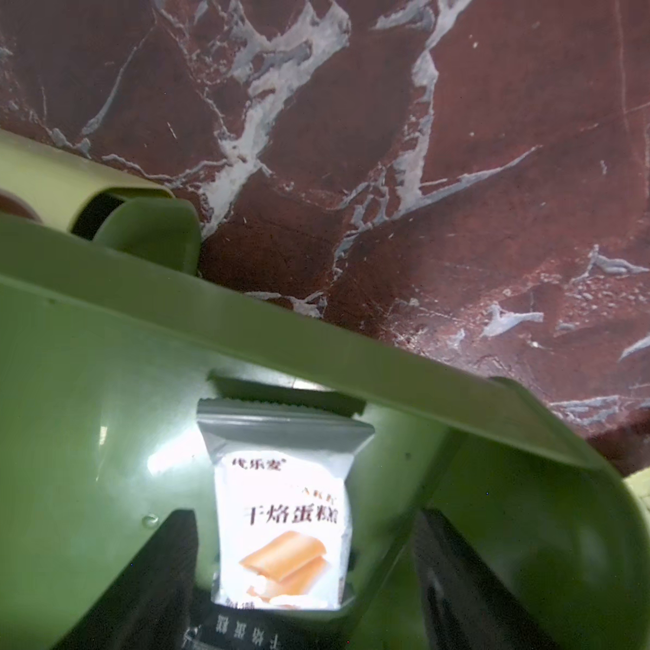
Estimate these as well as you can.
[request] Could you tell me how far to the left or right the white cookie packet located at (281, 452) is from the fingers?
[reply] left: 0.3 inches
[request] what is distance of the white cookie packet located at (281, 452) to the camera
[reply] 4.7 inches
